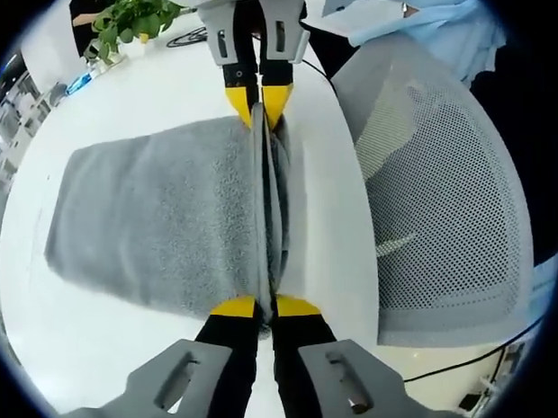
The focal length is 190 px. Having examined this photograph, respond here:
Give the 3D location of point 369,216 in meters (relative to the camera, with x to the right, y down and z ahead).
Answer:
(0.098, 0.008, 0.192)

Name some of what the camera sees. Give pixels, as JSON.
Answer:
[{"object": "grey towel", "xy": [156, 220]}, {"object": "potted plant", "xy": [129, 22]}, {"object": "white desk", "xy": [102, 351]}, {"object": "grey mesh chair", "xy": [444, 216]}]

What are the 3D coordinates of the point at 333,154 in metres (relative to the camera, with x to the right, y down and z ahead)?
(0.066, -0.067, 0.220)

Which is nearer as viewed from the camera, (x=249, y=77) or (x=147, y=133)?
(x=249, y=77)

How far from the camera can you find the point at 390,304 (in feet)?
0.550

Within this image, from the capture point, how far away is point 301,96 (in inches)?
10.34

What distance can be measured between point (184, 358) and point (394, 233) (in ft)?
0.718

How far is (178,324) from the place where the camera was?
0.131 meters

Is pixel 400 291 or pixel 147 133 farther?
pixel 147 133

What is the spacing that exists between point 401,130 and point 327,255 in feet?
0.605

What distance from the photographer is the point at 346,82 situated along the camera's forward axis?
26.5 centimetres

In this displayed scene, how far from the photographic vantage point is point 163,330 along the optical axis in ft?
0.413

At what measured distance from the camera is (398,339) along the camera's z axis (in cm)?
13.4

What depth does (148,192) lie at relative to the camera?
156mm

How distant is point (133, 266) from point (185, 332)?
0.078 meters

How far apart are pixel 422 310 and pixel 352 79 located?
0.347 metres

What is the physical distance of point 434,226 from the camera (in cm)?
14.9

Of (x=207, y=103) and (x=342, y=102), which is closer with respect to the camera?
(x=207, y=103)
